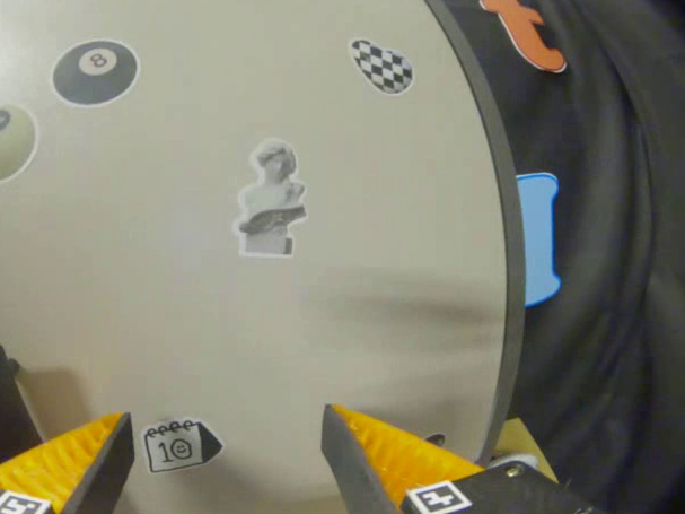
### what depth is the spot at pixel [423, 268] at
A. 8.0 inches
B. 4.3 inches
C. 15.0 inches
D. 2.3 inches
A.

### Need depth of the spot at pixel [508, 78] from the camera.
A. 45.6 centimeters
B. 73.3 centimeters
B.

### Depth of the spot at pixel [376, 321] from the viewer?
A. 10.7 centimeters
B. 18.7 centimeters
B.

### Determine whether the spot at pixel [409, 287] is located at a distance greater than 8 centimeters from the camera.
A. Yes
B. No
A.

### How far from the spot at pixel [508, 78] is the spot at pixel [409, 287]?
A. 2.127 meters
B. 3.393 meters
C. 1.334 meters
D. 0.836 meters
D.

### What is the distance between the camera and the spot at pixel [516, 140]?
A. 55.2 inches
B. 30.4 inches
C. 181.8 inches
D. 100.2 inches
B.

